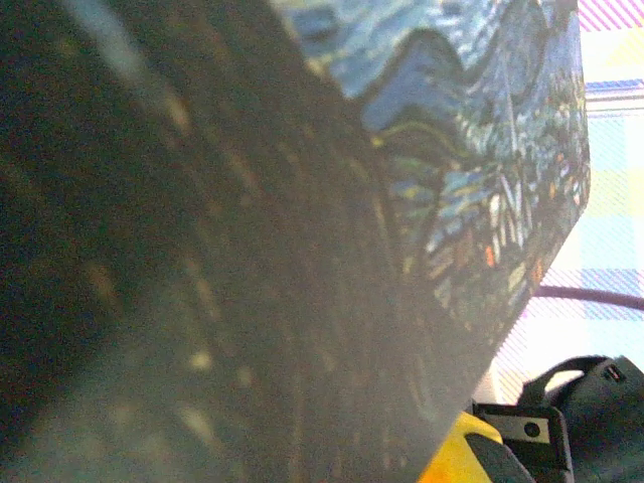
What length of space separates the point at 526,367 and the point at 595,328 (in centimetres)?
13.0

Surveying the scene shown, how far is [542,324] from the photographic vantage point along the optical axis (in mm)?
671

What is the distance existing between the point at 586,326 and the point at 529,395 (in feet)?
1.778

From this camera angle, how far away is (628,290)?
25.80 inches

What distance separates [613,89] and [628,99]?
0.063m

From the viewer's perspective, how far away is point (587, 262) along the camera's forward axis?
26.58 inches

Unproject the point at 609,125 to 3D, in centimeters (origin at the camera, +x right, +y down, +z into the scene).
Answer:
(53.3, -21.4, 71.0)

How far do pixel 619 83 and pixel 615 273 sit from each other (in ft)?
1.036

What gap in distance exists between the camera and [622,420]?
0.195m

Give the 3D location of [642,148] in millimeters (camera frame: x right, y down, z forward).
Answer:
(579, -167, 693)

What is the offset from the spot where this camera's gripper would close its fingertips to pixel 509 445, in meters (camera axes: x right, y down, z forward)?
(0.082, 0.052, 0.075)

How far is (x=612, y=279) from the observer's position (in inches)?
26.09

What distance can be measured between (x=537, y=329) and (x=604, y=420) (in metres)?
0.528

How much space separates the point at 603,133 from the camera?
710mm

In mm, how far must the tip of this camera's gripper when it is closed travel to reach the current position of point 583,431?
185

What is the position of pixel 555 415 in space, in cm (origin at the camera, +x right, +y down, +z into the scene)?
(10.1, 7.3, 16.5)

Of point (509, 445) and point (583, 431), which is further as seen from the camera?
point (583, 431)

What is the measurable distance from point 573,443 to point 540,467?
2.31 inches

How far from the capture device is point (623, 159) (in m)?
0.696

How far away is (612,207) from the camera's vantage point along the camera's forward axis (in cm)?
68.4

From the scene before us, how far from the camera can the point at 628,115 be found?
70.7 cm
